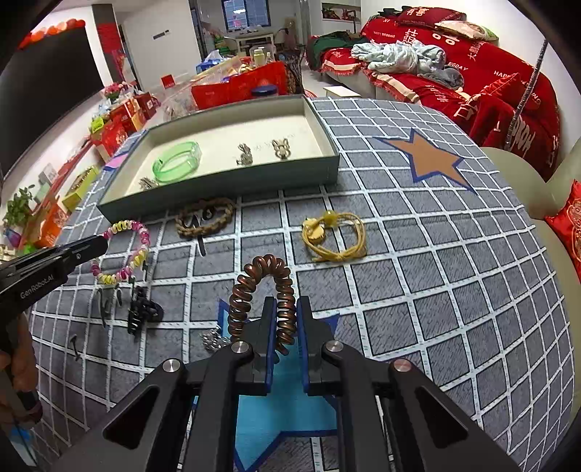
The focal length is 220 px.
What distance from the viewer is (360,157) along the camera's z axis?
25.2cm

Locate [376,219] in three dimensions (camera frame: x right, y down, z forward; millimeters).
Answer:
(86, -27, 195)

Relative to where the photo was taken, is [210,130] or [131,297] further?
[210,130]

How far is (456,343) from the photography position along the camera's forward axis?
0.405 feet

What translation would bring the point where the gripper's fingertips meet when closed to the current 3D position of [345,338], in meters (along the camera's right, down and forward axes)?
(0.041, 0.025, 0.012)

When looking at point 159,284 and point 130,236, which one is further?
point 130,236

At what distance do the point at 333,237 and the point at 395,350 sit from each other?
10.5cm

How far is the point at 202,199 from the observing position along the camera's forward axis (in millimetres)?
223

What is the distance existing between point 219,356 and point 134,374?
0.440ft

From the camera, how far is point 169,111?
1.979ft

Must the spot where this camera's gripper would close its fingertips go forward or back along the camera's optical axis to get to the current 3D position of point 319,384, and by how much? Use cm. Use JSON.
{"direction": "back", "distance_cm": 6.8}

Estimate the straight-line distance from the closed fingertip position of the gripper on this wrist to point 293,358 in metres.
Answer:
0.04

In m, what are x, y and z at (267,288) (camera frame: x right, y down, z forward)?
(-0.013, 0.030, 0.168)

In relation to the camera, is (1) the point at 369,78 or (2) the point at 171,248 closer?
(2) the point at 171,248

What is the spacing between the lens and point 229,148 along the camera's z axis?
284 millimetres

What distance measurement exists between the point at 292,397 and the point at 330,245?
0.396 feet

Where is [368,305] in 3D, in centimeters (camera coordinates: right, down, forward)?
(6.2, 4.2, 15.2)

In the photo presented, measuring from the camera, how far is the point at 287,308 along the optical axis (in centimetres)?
11.5

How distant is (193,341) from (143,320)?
0.05m

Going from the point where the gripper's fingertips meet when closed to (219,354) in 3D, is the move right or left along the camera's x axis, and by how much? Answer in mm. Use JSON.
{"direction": "left", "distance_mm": 24}

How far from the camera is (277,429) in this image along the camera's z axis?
109 millimetres

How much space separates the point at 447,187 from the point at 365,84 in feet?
5.15

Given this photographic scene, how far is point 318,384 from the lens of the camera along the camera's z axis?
62mm

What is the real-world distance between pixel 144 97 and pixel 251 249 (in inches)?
120.12

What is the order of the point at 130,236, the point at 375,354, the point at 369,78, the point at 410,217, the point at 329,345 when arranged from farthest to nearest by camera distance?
the point at 369,78
the point at 130,236
the point at 410,217
the point at 375,354
the point at 329,345

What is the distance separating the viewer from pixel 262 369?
0.07 meters

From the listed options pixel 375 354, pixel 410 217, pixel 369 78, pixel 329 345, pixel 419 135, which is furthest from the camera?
pixel 369 78
